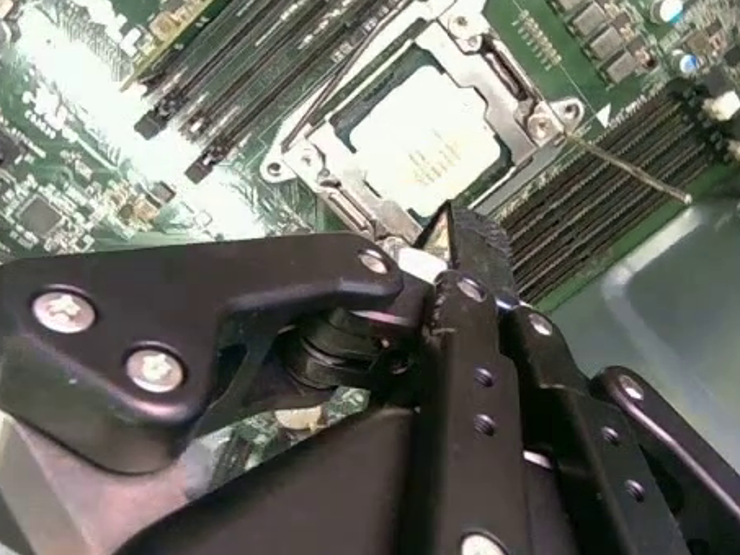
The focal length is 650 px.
Input: depth from camera for point (18, 436)
A: 72 mm
B: 143 mm
Output: A
Input: I'd like to know which is nearer the camera: point (420, 115) or point (298, 240).
A: point (298, 240)
B: point (420, 115)
Output: A
Input: distance camera point (49, 492)
A: 69 mm
B: 48 mm
Output: A
